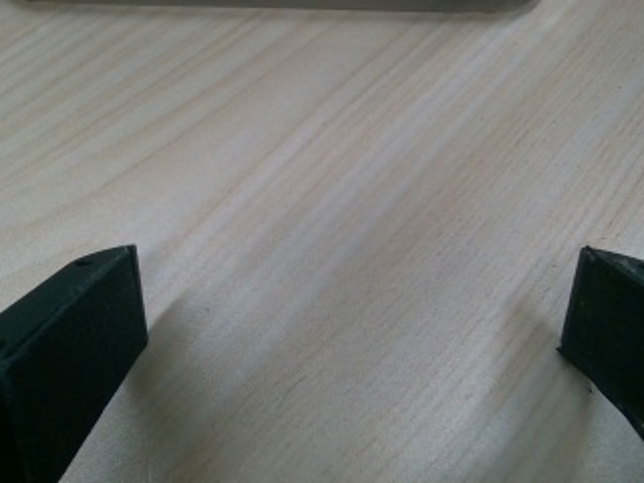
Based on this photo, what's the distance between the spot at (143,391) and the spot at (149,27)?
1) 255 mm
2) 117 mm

2

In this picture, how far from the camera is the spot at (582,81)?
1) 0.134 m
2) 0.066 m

1

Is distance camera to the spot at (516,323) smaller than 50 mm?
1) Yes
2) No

2

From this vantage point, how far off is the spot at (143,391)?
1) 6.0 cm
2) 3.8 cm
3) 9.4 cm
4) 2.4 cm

3

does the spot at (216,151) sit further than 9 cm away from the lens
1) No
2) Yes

2

